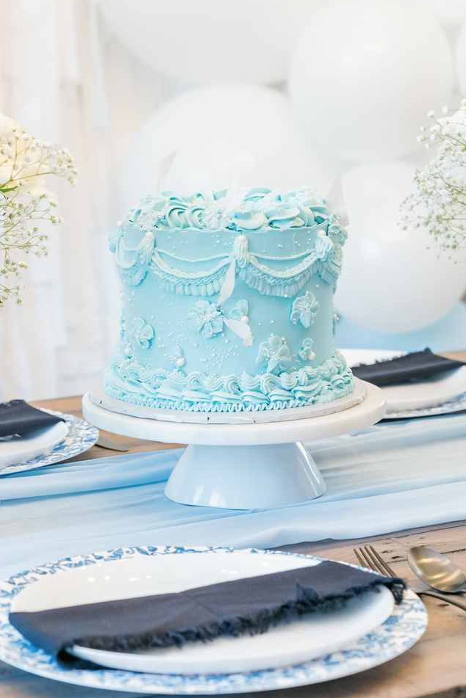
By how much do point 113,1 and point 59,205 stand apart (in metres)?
0.70

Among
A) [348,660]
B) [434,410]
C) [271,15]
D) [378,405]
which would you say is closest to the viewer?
[348,660]

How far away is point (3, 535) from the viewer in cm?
103

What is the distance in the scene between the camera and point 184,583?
2.63 feet

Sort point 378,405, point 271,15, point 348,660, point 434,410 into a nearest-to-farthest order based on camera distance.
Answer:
point 348,660 < point 378,405 < point 434,410 < point 271,15

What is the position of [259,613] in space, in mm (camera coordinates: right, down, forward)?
(20, 205, 715)

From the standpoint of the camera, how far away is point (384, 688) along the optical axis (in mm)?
671

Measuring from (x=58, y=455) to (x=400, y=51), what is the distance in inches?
68.7

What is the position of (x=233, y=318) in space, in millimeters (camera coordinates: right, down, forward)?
(0, -39, 1160)

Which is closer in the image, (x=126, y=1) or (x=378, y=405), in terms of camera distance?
(x=378, y=405)

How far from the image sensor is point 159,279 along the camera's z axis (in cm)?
119

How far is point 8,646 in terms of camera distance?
694 mm

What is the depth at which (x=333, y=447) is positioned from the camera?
4.51ft

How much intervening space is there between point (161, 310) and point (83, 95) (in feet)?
7.26

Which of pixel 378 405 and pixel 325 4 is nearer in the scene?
pixel 378 405

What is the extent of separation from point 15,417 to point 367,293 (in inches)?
63.0

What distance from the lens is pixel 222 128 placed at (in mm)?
2710

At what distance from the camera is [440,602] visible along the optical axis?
83 cm

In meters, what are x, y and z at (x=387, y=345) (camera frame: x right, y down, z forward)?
(0.53, -0.01, 3.16)

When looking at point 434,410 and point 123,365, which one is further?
point 434,410

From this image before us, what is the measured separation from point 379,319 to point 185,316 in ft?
5.75

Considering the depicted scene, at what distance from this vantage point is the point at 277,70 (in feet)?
9.75

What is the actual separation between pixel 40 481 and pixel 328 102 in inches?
69.6
